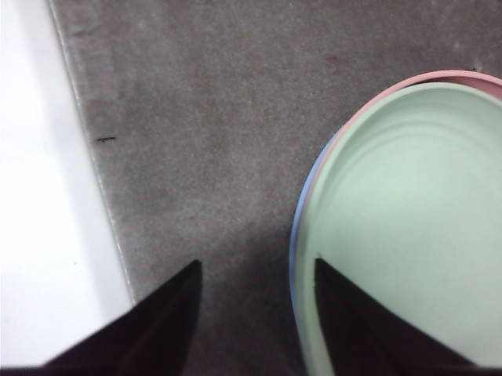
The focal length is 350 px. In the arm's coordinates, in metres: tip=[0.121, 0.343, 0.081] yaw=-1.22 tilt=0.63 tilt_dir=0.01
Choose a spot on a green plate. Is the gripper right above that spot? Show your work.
Green plate: pixel (403, 211)
Spot straight below the gripper: (229, 268)
Error right in the image ≈ 0.098 m
Error up in the image ≈ 0.033 m
Image right, in the arm's axes = (cos(yaw), sin(yaw)) = (cos(-1.22), sin(-1.22)) = (0.344, -0.939)
Image up, in the arm's axes = (-sin(yaw), cos(yaw)) = (0.939, 0.344)
Move = error right * image right + error up * image up = 0.098 * (0.344, -0.939) + 0.033 * (0.939, 0.344) = (0.065, -0.081) m
New position = tip + move = (0.121, 0.343) + (0.065, -0.081) = (0.186, 0.262) m
Distance to move = sqrt(0.065^2 + (-0.081)^2) = 0.104 m
Lined up (within 0.02 m)? 0.104 >= 0.02, so no
